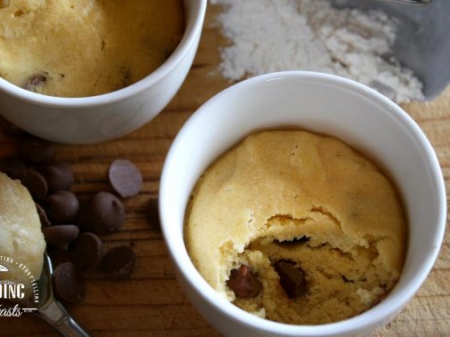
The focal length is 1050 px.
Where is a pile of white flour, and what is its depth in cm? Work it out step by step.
Location: (306, 37)
Edge pixels: (210, 0), (421, 84)
Span in pixels = √((421 - 210)² + (84 - 0)²) = 227 px
Actual span ≈ 9.0 cm
Distance = focal length × actual span / span in pixels = 1050 × 9.0 / 227 = 41.6 cm
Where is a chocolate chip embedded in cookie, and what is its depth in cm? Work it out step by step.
Location: (291, 278)
Edge pixels: (280, 260), (301, 294)
Span in pixels = √((301 - 280)² + (294 - 260)²) = 40 px
Actual span ≈ 1.3 cm
Distance = focal length × actual span / span in pixels = 1050 × 1.3 / 40 = 34.1 cm
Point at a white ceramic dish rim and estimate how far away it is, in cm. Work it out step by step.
Location: (333, 327)
Edge pixels: (194, 287), (434, 154)
Span in pixels = √((434 - 194)² + (287 - 154)²) = 274 px
Actual span ≈ 8.1 cm
Distance = focal length × actual span / span in pixels = 1050 × 8.1 / 274 = 31.0 cm
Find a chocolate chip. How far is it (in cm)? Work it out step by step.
Location: (101, 214)
Edge pixels: (79, 226), (123, 204)
Span in pixels = √((123 - 79)² + (226 - 204)²) = 49 px
Actual span ≈ 1.7 cm
Distance = focal length × actual span / span in pixels = 1050 × 1.7 / 49 = 36.4 cm
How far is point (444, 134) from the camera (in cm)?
39.5
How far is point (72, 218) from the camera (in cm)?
37.6
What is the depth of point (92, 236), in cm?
37.0
